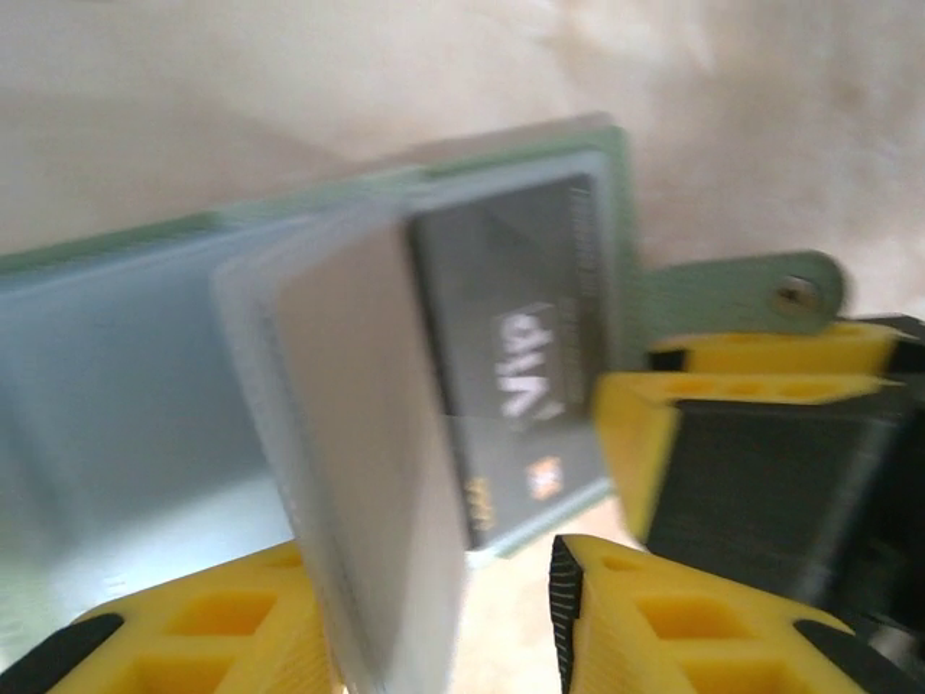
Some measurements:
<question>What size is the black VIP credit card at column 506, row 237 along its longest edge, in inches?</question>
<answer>3.7 inches</answer>
